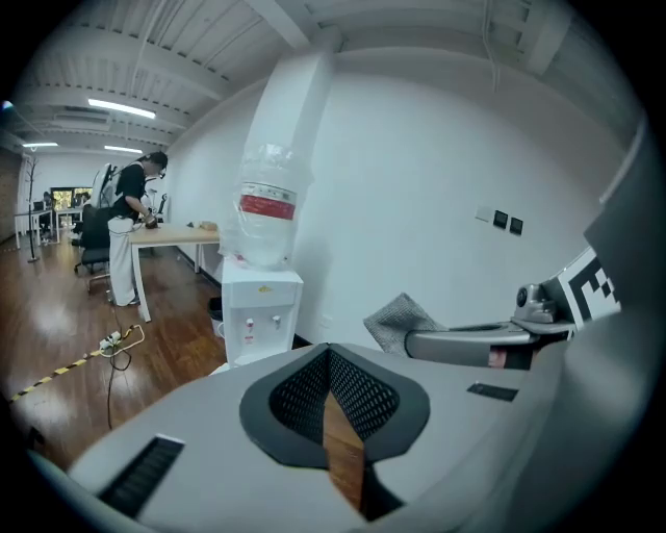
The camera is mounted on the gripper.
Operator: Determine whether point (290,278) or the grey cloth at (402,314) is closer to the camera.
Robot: The grey cloth at (402,314) is nearer.
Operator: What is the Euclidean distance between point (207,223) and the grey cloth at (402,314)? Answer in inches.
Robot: I'd say 83.1in.
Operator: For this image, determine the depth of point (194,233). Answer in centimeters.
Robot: About 126.4cm from the camera.
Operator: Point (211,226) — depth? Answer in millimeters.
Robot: Its depth is about 1515mm.
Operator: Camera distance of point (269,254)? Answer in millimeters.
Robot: Point (269,254) sits about 574mm away.
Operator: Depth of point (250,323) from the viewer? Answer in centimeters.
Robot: Roughly 52.1cm from the viewpoint.
